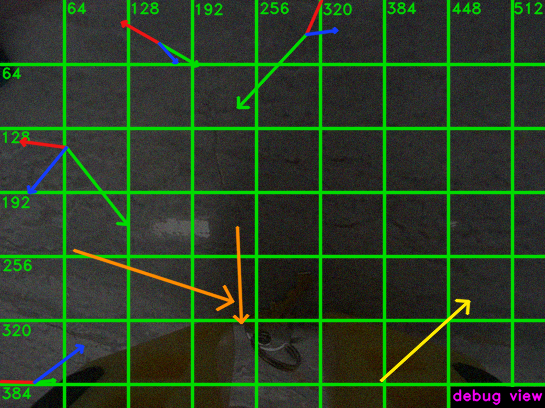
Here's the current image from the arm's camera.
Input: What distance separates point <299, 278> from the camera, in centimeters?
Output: Approx. 9.0 cm
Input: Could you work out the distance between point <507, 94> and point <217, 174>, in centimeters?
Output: Approx. 6.4 cm
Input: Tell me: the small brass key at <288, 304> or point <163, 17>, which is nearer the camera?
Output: Point <163, 17>
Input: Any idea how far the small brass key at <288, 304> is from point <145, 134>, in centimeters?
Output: Approx. 5.9 cm
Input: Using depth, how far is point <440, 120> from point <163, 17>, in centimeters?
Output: Approx. 6.3 cm
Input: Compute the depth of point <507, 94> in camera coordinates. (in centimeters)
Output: Approx. 6.6 cm
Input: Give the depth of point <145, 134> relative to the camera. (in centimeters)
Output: Approx. 8.2 cm
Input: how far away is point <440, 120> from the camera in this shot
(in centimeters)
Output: Approx. 6.9 cm
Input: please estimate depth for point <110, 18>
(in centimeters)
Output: Approx. 7.3 cm
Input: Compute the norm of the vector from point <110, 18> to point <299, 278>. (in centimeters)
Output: Approx. 7.7 cm
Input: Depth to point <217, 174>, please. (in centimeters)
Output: Approx. 8.2 cm
